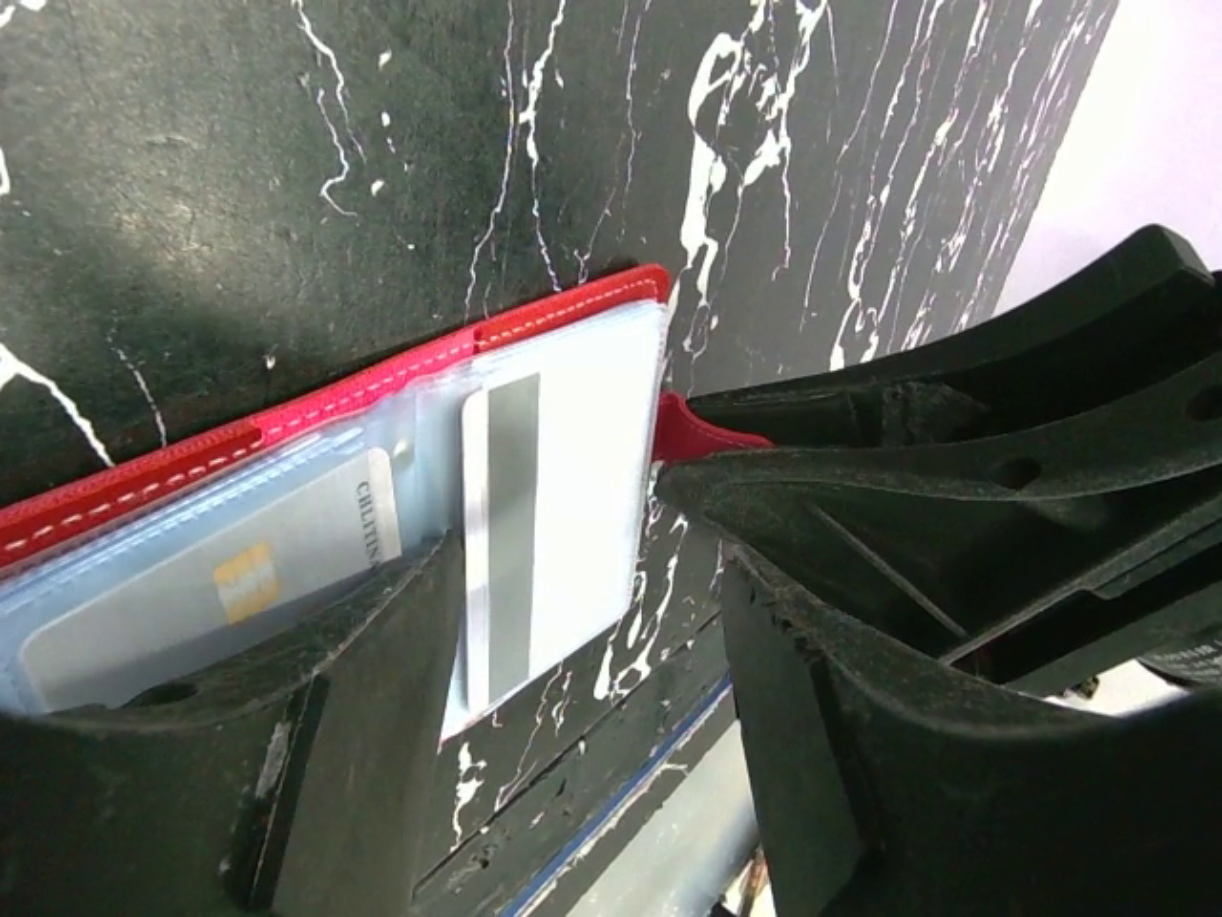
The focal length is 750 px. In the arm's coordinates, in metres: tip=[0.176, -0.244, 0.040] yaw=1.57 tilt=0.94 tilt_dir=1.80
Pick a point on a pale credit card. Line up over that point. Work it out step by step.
Pale credit card: pixel (231, 591)
Where the gripper would land: (520, 521)
Offset right in the picture: about -0.057 m
Offset up in the picture: about 0.029 m (measured parallel to the ground, though from here the point appears below the landing spot)
Picture right, in the arm's axes = (cos(yaw), sin(yaw)) = (cos(1.57), sin(1.57)) = (0.001, 1.000)
Picture up, in the arm's axes = (-sin(yaw), cos(yaw)) = (-1.000, 0.001)
Move = offset right * picture right + offset up * picture up = -0.057 * (0.001, 1.000) + 0.029 * (-1.000, 0.001) = (-0.029, -0.057) m
New position = tip + move = (0.176, -0.244) + (-0.029, -0.057) = (0.147, -0.301) m
Distance to move = sqrt((-0.029)^2 + (-0.057)^2) = 0.064 m
Lined up before moving (within 0.02 m)? 0.064 >= 0.02, so no
